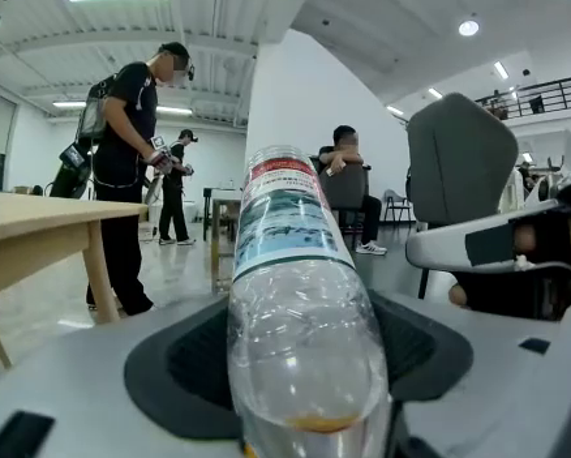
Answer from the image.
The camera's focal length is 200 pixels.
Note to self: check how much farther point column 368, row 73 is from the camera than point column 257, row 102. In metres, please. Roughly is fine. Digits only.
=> 3.6
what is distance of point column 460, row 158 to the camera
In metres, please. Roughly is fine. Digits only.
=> 0.4
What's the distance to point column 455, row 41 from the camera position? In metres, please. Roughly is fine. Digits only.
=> 2.9
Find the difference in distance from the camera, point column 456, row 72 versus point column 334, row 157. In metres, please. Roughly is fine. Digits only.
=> 2.2
